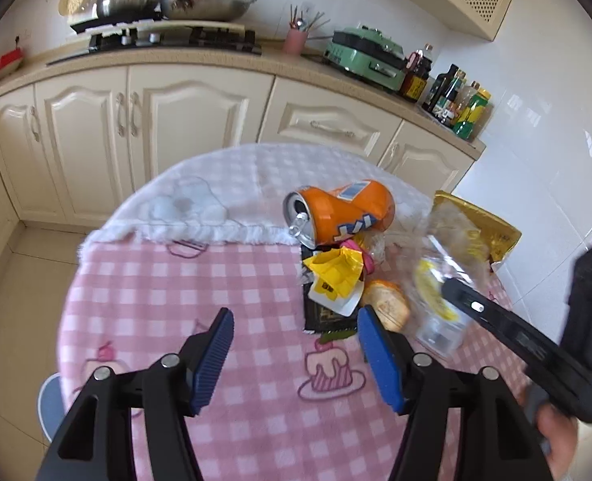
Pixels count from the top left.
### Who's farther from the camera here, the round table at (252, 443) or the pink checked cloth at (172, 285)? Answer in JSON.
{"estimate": "pink checked cloth"}

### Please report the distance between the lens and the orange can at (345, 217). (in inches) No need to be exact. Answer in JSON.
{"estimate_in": 8}

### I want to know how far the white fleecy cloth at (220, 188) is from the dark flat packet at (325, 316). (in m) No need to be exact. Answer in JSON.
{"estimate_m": 0.17}

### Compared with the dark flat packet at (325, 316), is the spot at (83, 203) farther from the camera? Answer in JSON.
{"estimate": true}

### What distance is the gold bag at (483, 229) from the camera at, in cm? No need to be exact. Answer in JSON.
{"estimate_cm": 25}

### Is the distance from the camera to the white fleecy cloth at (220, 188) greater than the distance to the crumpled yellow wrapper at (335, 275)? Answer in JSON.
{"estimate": true}

